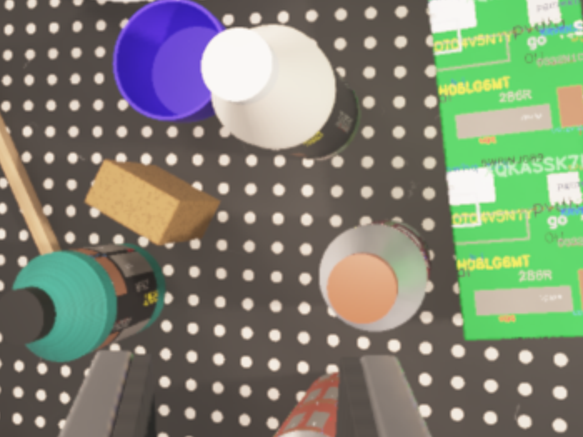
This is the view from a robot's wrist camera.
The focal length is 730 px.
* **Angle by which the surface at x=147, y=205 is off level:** 0°
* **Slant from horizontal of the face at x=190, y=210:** 90°
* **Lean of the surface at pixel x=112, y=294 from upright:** 1°
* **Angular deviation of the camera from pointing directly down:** 12°
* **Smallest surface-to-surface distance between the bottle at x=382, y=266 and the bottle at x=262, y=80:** 49 millimeters
